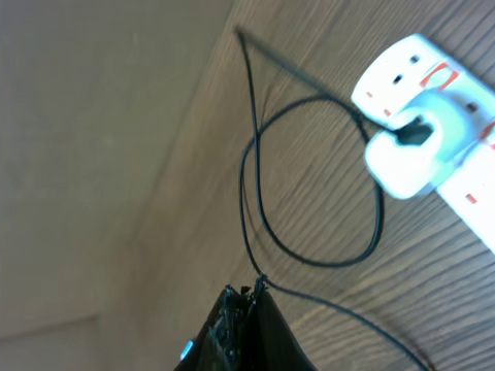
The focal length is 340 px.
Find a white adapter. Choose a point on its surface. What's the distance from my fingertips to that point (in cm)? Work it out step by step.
Where the fingertips would meet: at (252, 306), depth ≈ 9.5 cm
White adapter: at (410, 168), depth ≈ 21.5 cm
Forward = object depth - fingertip depth = 21.5 - 9.5 = 12.0 cm
Right of the fingertips ≈ 10.2 cm
Down from the fingertips ≈ -4.5 cm
Distance = sqrt(forward^2 + right^2 + down^2) = sqrt(12.0^2 + 10.2^2 + (-4.5)^2) = 16.4 cm
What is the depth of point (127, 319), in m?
0.876
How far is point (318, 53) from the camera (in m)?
0.341
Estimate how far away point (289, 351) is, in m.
0.060
